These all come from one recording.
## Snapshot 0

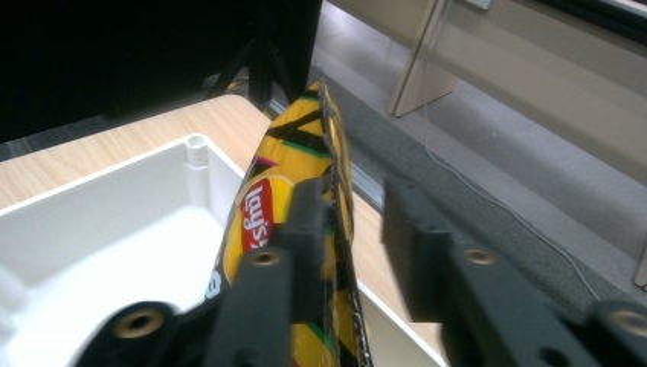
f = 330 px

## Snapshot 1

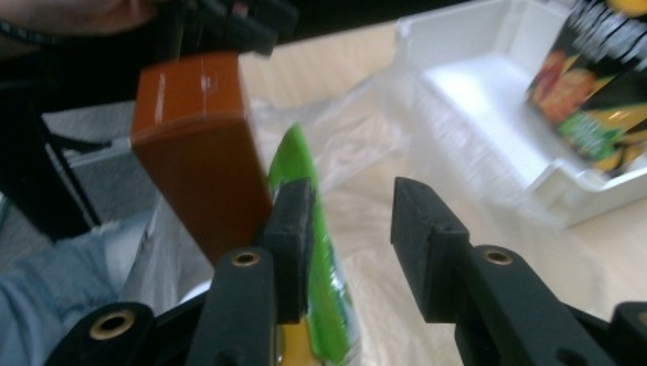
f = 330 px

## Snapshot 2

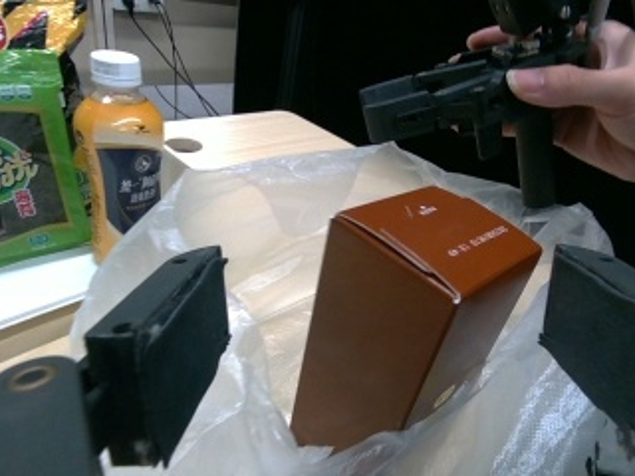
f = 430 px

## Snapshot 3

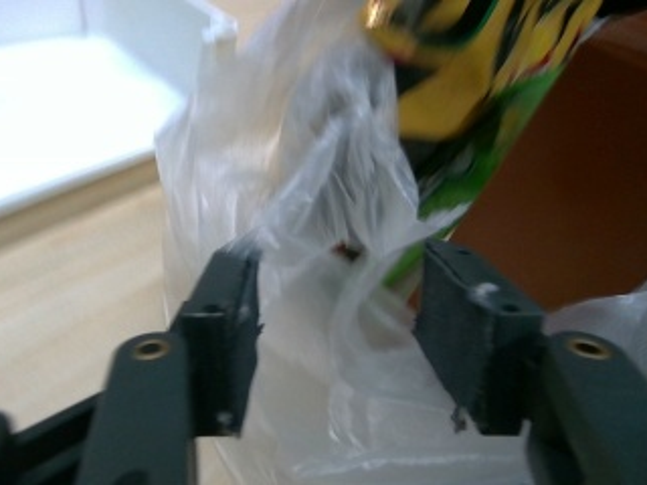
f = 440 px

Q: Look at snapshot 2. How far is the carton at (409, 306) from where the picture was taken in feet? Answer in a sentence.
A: From the lens, the carton at (409, 306) is about 0.4 feet away.
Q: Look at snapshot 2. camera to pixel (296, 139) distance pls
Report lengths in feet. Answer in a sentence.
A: The camera is separated from pixel (296, 139) by 2.3 feet.
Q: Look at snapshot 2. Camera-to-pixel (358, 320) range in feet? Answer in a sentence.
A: Looking through the camera, pixel (358, 320) is about 0.5 feet away.
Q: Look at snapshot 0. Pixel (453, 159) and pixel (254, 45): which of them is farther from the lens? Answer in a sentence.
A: Checking pixel (453, 159) against pixel (254, 45), the farther from the camera turns out to be pixel (453, 159).
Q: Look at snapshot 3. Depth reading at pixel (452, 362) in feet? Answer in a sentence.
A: The depth of pixel (452, 362) is 0.3 feet.
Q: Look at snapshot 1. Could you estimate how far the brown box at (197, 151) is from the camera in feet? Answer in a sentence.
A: The picture puts the brown box at (197, 151) at a depth of 0.5 feet.
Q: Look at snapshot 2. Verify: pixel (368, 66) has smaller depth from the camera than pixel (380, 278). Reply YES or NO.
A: NO
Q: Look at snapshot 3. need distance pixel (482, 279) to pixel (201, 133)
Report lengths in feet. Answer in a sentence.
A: In the real scene, pixel (482, 279) and pixel (201, 133) are separated by 0.4 feet, point to point.
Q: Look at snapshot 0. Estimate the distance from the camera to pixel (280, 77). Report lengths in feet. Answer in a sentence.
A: The camera is separated from pixel (280, 77) by 4.4 feet.
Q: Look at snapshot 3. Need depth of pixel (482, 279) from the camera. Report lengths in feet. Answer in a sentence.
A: The depth of pixel (482, 279) is 0.3 feet.
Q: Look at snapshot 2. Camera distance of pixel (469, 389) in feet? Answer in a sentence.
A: The range from the camera to pixel (469, 389) is 0.6 feet.
